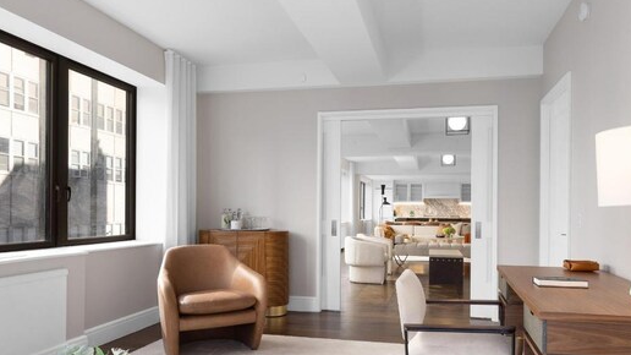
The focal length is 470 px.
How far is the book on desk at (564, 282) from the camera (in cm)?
226.8
